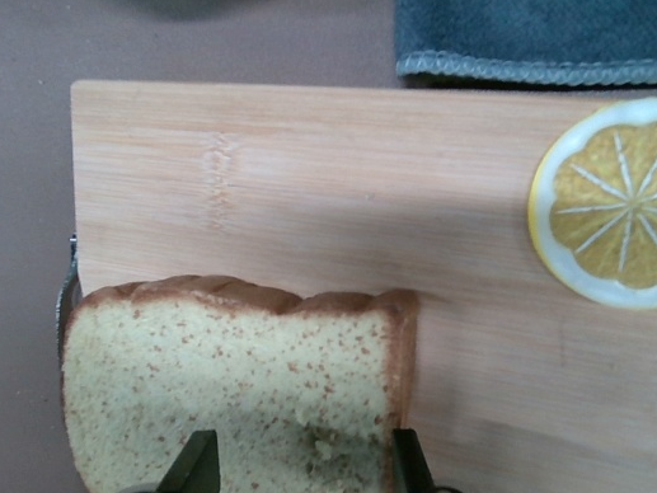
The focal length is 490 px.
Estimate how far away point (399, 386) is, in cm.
15.6
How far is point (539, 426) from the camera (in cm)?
16.0
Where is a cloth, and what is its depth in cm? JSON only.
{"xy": [553, 24], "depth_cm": 14.5}
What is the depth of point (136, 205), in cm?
19.4
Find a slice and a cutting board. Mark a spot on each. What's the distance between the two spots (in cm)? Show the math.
Slice: at (634, 200), depth: about 13.7 cm
Cutting board: at (553, 395), depth: about 15.7 cm
Offset in the image plane: about 6.1 cm
Depth offset = 15.7 - 13.7 = 2.0 cm
Straight-line distance = sqrt(offset in the image plane^2 + depth offset^2) = sqrt(6.1^2 + 2.0^2) = 6.4 cm
